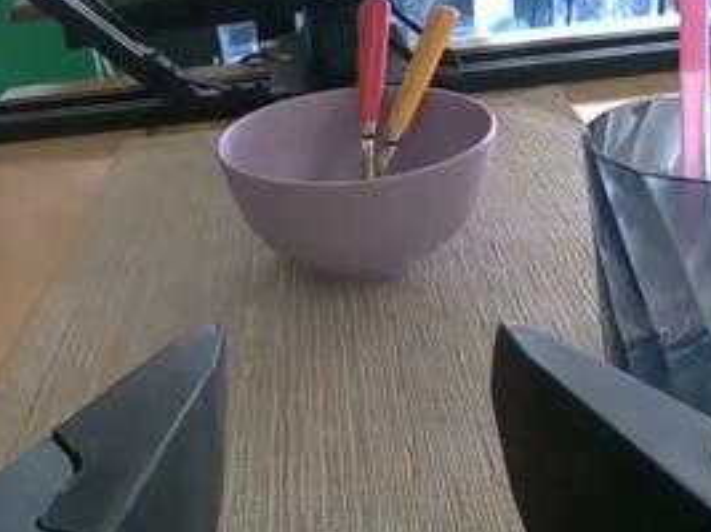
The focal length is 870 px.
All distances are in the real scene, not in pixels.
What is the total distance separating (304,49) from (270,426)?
1.385ft

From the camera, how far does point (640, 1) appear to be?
3.077 meters

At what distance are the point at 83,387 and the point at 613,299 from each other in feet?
0.801

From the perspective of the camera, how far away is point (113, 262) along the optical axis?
530 mm

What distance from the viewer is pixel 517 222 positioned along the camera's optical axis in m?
0.532

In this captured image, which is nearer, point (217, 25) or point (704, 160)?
point (704, 160)

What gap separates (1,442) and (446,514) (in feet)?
0.651

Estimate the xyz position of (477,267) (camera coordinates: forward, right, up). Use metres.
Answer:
(0.485, 0.066, 0.000)

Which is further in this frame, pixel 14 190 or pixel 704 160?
pixel 14 190

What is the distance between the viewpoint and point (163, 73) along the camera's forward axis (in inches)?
28.76

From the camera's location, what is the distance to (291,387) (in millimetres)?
399

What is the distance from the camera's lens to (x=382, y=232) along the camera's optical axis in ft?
1.410

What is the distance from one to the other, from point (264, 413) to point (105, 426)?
1.029ft

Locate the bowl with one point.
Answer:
(350, 179)

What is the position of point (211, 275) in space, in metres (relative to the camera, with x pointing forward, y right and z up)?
(0.504, -0.085, -0.005)

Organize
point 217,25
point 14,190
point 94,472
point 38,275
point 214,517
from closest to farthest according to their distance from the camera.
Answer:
point 94,472 < point 214,517 < point 38,275 < point 14,190 < point 217,25

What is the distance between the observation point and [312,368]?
411 millimetres

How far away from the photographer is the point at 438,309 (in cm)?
44.8
